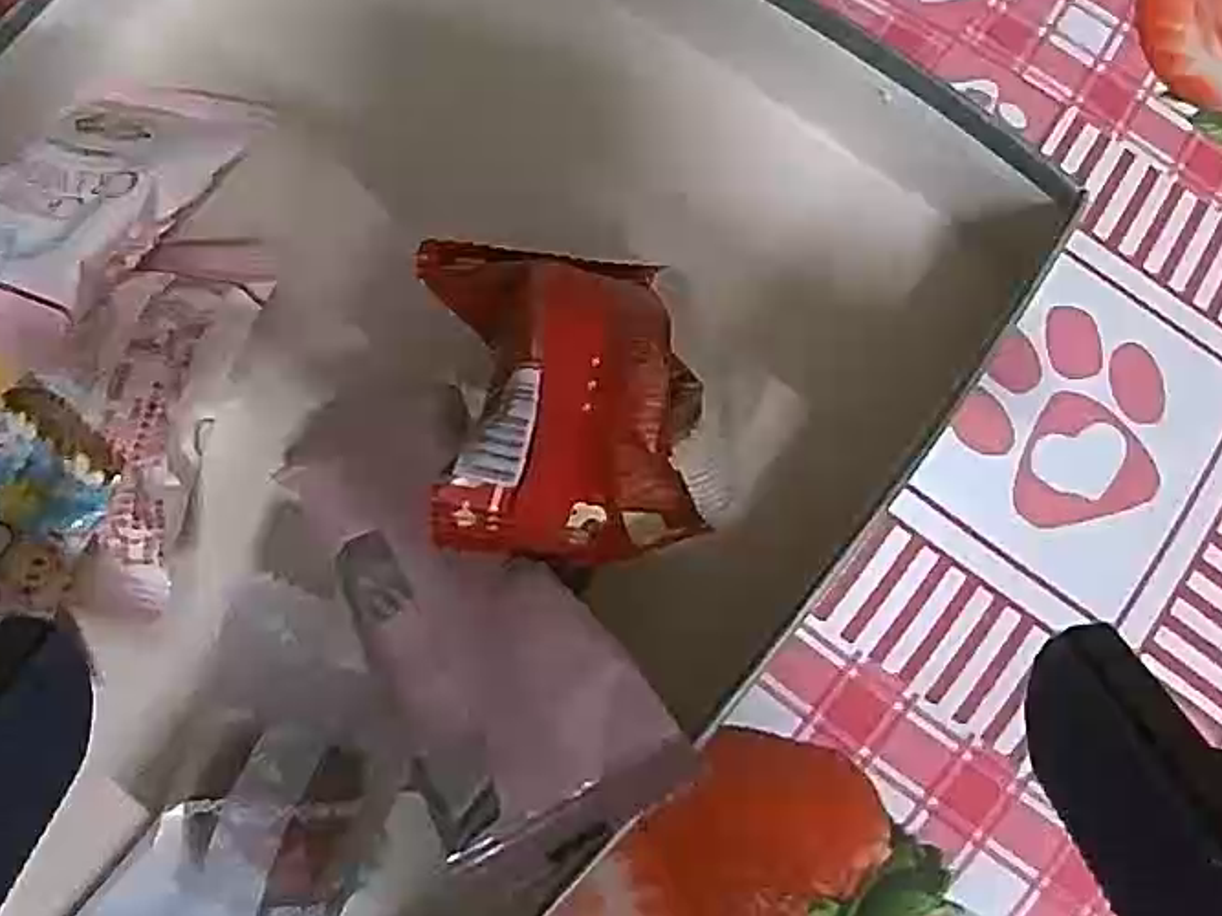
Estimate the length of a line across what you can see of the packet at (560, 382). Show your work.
Actual span ≈ 4.9 cm
Endpoints: (554, 257), (570, 559)
Span in the image = √((570 − 554)² + (559 − 257)²) = 302 px
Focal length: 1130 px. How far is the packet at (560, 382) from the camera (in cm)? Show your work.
Depth = focal length × actual span ÷ span in the image = 1130 × 4.9 ÷ 302 = 18.3 cm
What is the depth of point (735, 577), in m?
0.20
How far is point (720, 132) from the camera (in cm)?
23.3
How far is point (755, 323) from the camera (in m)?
0.22
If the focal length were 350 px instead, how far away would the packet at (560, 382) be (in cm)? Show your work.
Depth = focal length × actual span ÷ span in the image = 350 × 4.9 ÷ 302 = 5.7 cm
